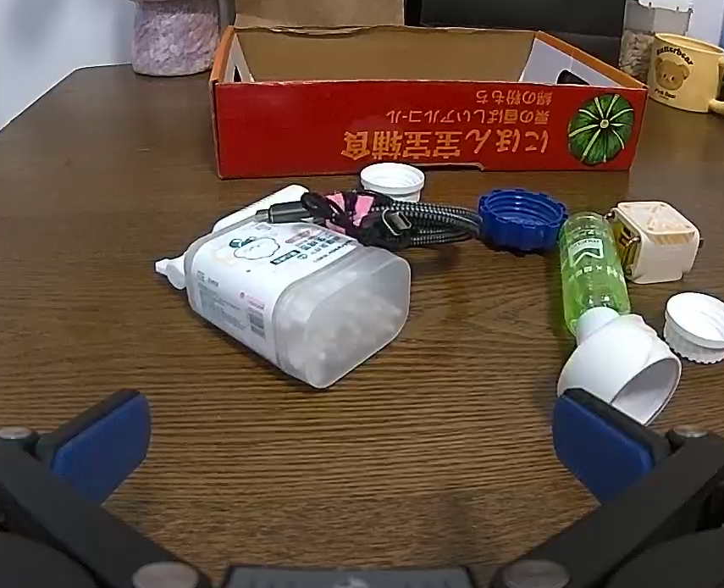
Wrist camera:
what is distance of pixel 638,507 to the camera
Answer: approximately 7.4 centimetres
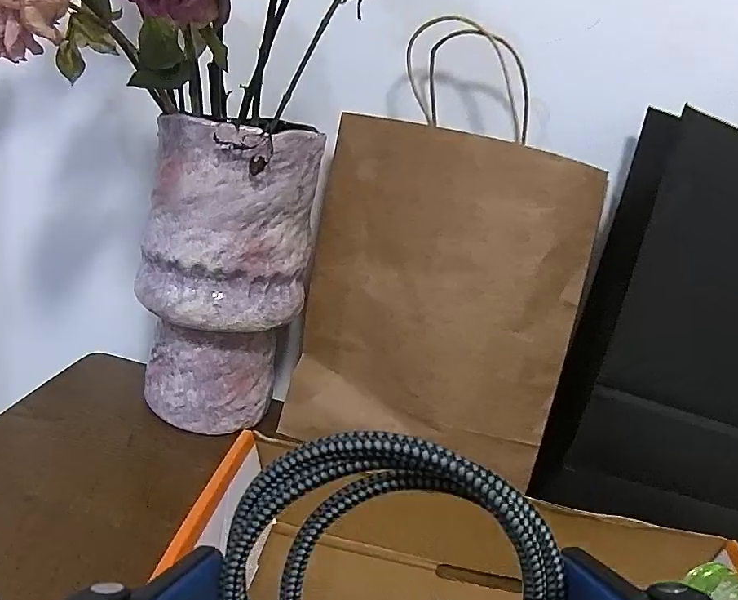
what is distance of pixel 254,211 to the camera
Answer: approximately 39.8 centimetres
